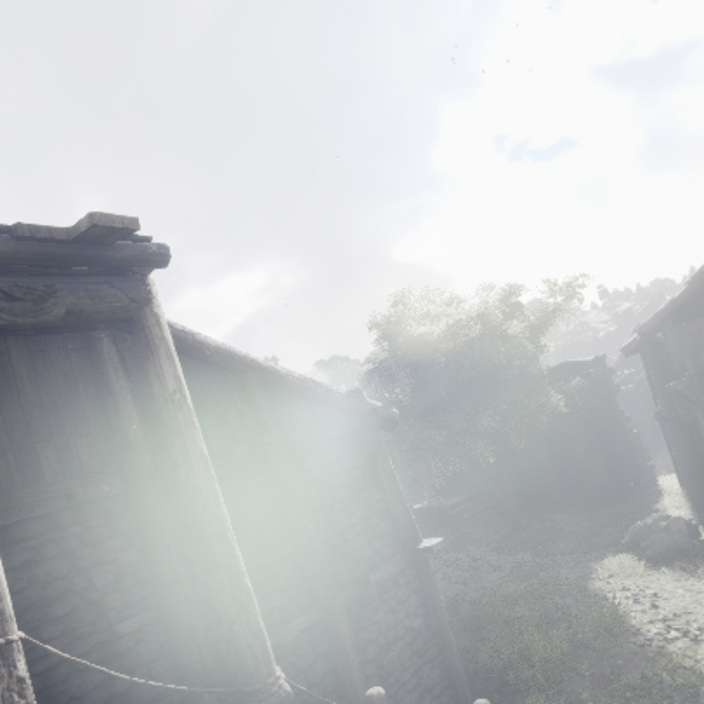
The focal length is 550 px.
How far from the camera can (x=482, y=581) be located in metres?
17.8

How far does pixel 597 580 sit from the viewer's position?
15.4 m

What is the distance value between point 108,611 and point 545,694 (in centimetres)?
859

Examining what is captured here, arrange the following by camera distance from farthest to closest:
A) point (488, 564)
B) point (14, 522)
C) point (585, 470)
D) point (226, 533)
1. point (585, 470)
2. point (488, 564)
3. point (14, 522)
4. point (226, 533)

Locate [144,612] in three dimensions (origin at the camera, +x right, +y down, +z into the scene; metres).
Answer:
(-2.84, 3.63, 7.74)

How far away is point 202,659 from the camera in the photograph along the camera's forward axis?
7.89 meters

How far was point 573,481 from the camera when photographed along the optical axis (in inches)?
1187

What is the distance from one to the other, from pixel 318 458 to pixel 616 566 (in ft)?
34.8

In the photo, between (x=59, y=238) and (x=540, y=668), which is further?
(x=540, y=668)

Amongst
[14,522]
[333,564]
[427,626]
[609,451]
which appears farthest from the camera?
[609,451]

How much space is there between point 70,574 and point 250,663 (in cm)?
282

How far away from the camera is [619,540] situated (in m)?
18.0

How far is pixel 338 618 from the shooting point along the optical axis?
9371mm

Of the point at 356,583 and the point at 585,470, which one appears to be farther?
the point at 585,470

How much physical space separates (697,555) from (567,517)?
341 inches

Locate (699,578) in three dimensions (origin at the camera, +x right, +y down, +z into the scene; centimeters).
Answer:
(913, 596, 1398)

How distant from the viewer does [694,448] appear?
19222 millimetres

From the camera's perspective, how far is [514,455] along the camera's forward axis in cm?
2921

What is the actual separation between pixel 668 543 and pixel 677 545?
0.73ft

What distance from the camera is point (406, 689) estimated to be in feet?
32.8

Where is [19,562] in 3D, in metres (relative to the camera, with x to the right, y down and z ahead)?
(-4.10, 2.63, 7.03)

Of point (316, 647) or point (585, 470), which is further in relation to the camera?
point (585, 470)

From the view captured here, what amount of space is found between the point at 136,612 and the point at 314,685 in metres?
3.20
